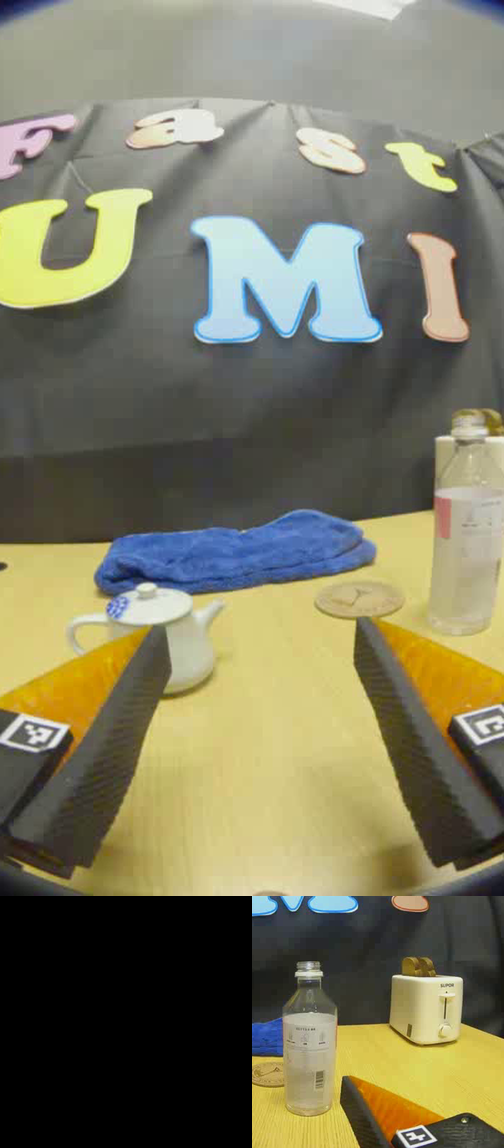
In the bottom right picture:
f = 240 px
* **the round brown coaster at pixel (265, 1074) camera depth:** 33.4 cm
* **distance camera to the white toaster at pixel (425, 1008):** 48.3 cm
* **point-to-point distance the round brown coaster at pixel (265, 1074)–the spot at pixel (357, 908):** 58.8 cm
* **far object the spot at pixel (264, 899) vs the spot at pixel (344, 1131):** the spot at pixel (264, 899)
